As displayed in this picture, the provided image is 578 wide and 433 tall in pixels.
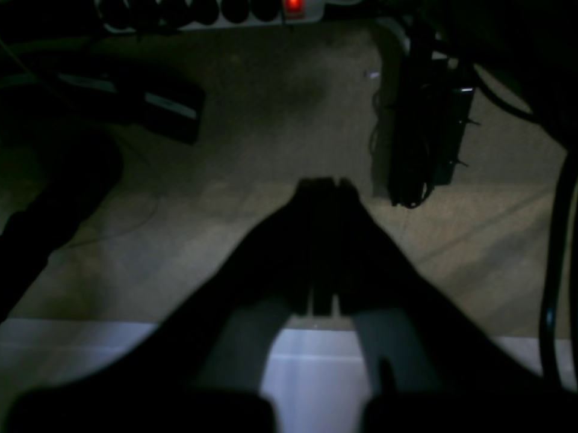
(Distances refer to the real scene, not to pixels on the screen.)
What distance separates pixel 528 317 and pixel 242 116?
3.374ft

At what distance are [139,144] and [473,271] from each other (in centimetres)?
88.2

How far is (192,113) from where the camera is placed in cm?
61.4

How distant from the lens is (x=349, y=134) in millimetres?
649

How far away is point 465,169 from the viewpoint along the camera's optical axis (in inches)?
26.45

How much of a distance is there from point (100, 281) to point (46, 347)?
28.5 cm

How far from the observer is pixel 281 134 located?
667 mm

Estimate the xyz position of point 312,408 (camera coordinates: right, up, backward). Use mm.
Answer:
(65, -529, -889)

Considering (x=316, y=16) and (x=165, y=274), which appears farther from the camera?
(x=165, y=274)

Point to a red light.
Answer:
(294,6)

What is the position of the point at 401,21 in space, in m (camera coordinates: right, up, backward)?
(0.166, 0.288, -0.470)

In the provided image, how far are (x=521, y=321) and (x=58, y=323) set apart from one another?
1490mm

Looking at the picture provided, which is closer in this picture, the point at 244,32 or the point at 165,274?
the point at 244,32

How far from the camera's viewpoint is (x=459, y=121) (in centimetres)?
55.5

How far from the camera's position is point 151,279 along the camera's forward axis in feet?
3.29

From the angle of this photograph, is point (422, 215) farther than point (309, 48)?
Yes

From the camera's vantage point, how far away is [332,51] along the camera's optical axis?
55.7 cm

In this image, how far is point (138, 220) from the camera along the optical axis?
85.8cm
